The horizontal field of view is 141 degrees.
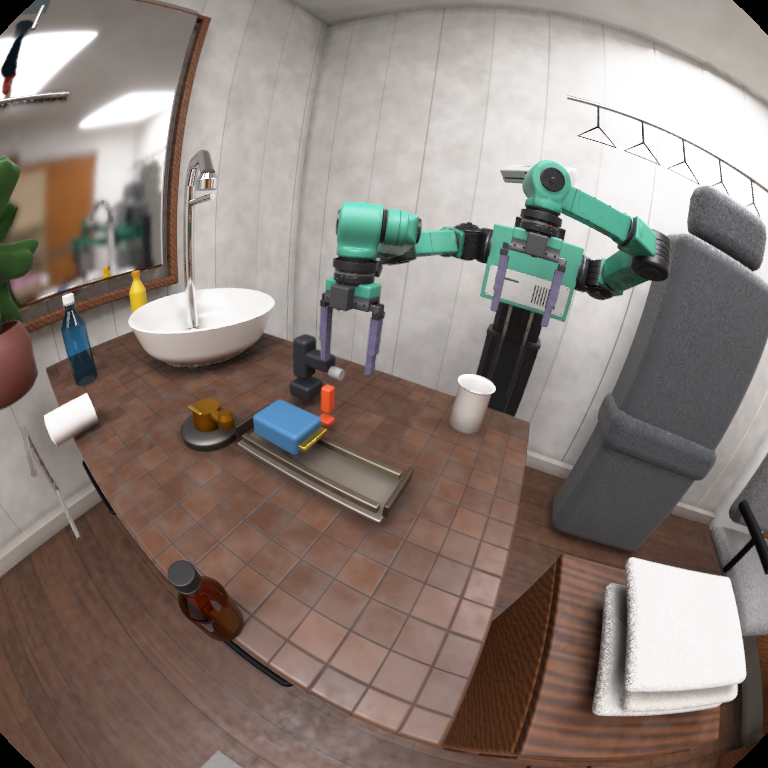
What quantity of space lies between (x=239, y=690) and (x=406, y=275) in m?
2.006

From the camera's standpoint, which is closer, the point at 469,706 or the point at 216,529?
the point at 216,529

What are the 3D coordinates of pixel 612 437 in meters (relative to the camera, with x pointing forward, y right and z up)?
(0.975, 0.886, -0.207)

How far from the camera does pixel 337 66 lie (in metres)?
1.234

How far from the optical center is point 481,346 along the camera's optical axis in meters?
1.644

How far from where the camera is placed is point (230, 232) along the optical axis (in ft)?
4.611

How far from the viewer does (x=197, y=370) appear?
0.708m

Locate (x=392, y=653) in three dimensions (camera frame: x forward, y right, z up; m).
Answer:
(0.248, 0.009, -0.289)

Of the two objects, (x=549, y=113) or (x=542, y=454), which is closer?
(x=549, y=113)

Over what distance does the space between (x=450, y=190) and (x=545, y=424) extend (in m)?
1.390

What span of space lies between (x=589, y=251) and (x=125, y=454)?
181.8 cm

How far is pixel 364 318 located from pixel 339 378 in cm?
138.0

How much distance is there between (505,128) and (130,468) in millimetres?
1886

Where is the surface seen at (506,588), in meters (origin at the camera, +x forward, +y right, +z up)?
(1.025, 0.503, -0.840)

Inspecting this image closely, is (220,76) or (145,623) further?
(220,76)

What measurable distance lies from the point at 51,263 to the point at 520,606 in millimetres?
1816

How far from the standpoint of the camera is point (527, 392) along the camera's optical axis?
1.619m

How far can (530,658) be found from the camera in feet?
1.258

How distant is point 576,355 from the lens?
141.5 centimetres

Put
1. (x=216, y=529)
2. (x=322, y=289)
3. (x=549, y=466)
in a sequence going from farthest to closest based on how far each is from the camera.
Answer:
1. (x=322, y=289)
2. (x=549, y=466)
3. (x=216, y=529)

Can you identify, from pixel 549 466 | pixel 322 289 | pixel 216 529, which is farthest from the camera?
pixel 322 289

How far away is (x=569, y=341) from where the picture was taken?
4.618 ft

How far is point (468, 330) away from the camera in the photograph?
1.643 meters
